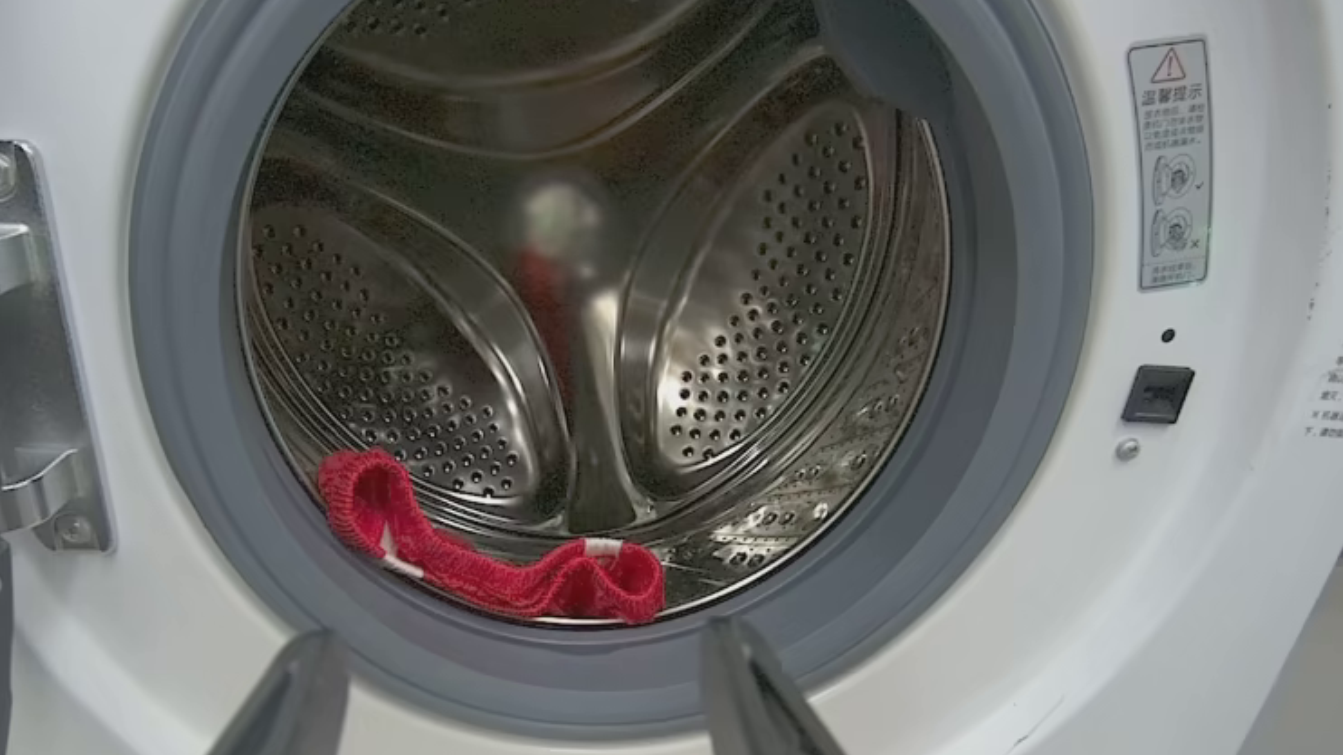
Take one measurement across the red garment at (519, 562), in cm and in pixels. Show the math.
Real span ≈ 15.9 cm
Edges: (318, 488), (658, 613)
Span in pixels = √((658 - 318)² + (613 - 488)²) = 362 px
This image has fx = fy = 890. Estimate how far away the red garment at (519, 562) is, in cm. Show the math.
Distance from the camera = focal length · real span / span in pixels = 890 · 15.9 / 362 = 39.1 cm
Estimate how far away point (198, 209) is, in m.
0.261
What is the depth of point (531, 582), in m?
0.403
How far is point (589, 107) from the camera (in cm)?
52.4
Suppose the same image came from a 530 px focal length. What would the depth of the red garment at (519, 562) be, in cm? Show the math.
Distance from the camera = focal length · real span / span in pixels = 530 · 15.9 / 362 = 23.3 cm
